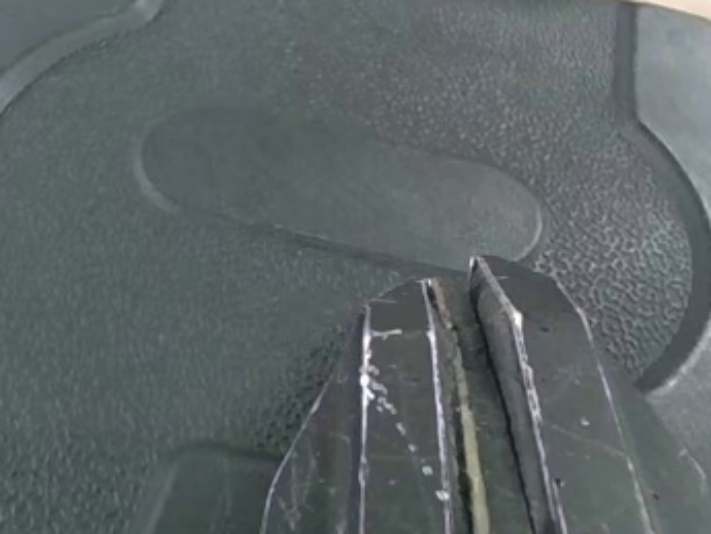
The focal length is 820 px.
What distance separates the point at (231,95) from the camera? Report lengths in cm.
roughly 14.6 centimeters

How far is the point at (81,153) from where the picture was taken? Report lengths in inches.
roughly 5.3 inches

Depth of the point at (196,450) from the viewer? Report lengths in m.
roughly 0.101 meters

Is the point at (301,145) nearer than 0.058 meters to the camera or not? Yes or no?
no

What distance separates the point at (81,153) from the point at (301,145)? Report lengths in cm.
roughly 3.6 centimeters

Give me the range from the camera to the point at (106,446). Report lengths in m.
roughly 0.102 meters

